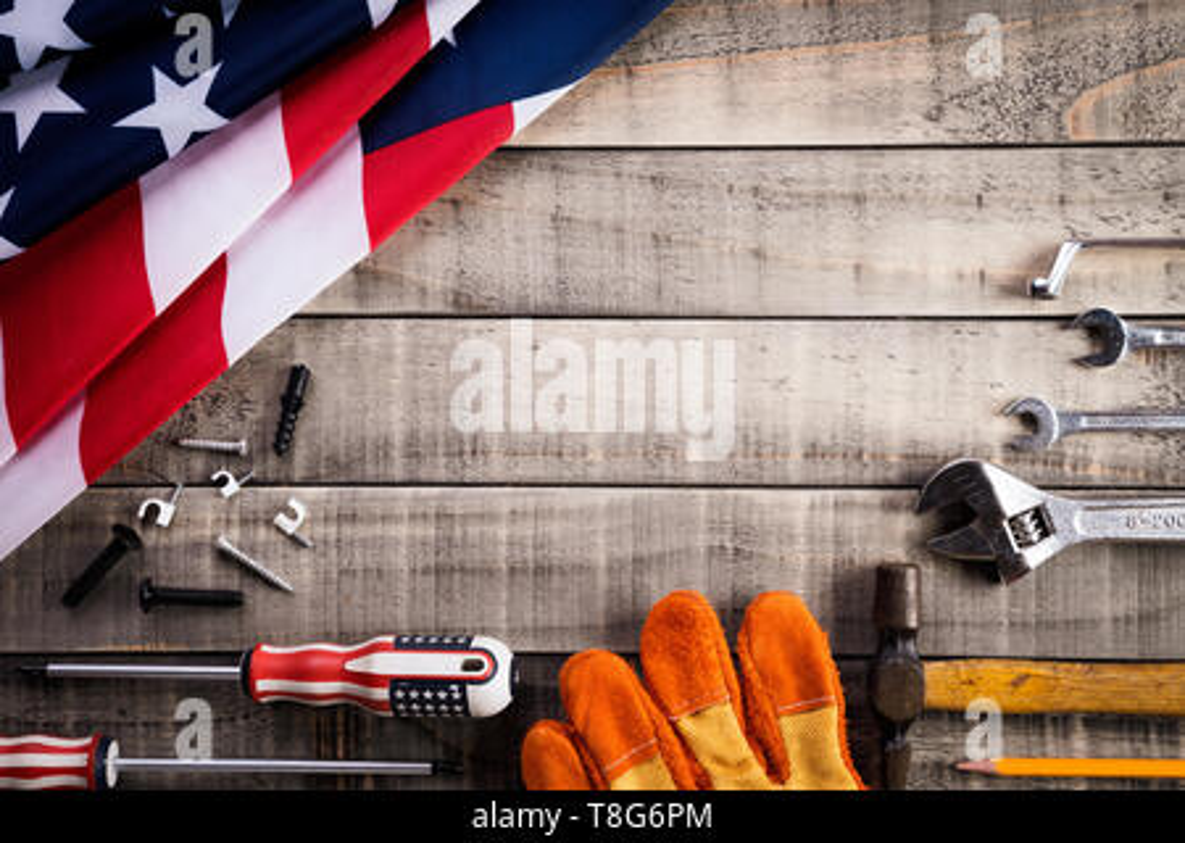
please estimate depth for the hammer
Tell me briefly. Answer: 49.8 cm or so.
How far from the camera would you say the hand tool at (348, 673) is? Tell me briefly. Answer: 49.9 cm or so.
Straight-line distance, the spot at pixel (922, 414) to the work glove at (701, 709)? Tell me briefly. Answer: 15.4 cm
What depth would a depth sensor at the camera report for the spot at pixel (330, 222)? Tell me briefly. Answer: 50.4 cm or so.
